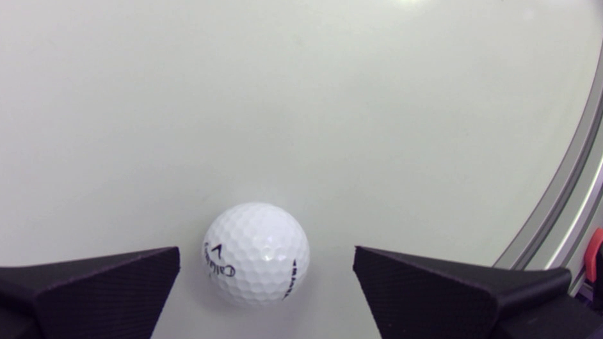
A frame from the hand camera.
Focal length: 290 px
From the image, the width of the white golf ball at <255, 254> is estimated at 39mm.
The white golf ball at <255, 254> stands 42mm high.
